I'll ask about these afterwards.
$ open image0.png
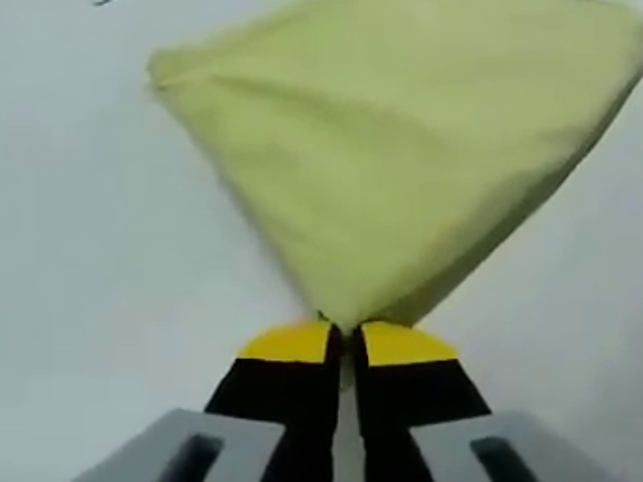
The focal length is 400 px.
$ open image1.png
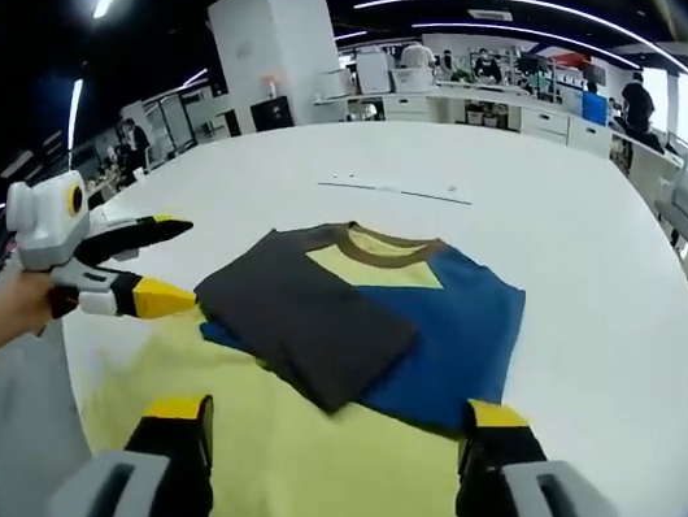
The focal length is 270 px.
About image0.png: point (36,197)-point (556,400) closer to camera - Point (556,400).
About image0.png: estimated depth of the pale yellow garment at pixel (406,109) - 18 centimeters.
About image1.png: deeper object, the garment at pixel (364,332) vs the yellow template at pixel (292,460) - The garment.
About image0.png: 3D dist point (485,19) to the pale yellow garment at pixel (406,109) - 14 centimeters.
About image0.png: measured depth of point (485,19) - 24 centimeters.
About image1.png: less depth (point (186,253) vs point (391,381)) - Point (391,381).
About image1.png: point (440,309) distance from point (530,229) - 21 centimeters.
